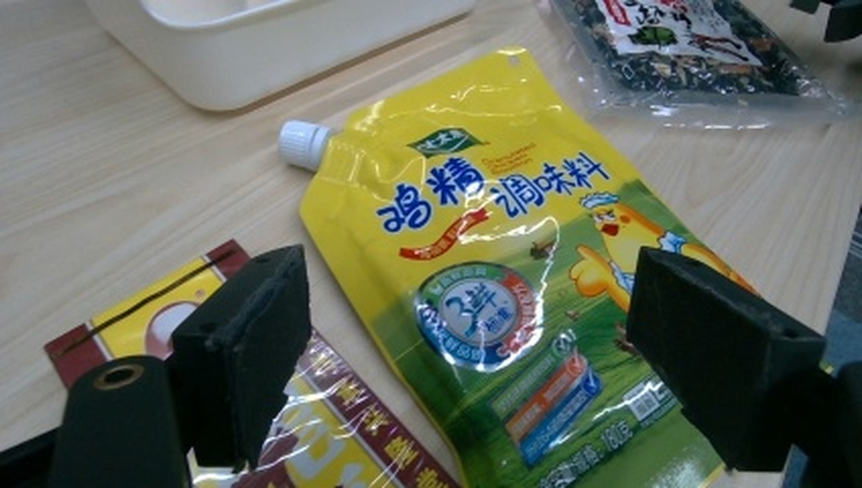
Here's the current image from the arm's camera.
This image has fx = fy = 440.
1. To drag a selection box from the center of the white cap at 303,137 to the center of the packet at 482,216 in top-origin pixel coordinates, would the y displacement be positive or negative?
positive
2. From the camera's view, which side of the packet at 482,216 faces away from the white cap at 303,137, left or right, so a sideways reach there won't hit the white cap at 303,137?
right
3. Seen from the reverse side of a transparent slide of this photo, which side of the packet at 482,216 is the white cap at 303,137 on: right or left?
right
4. If someone viewed this photo upside down, would the white cap at 303,137 look higher than the packet at 482,216 to them?
no
